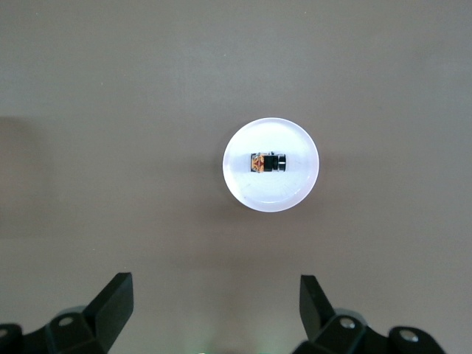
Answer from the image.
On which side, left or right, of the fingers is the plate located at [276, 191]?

Right for the plate located at [276, 191].

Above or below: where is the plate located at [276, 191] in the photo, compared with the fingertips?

In the photo, the plate located at [276, 191] is above the fingertips.

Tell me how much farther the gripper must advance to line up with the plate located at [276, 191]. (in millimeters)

419mm.

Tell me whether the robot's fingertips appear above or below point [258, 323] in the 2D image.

The robot's fingertips appear above point [258, 323] in the 2D image.

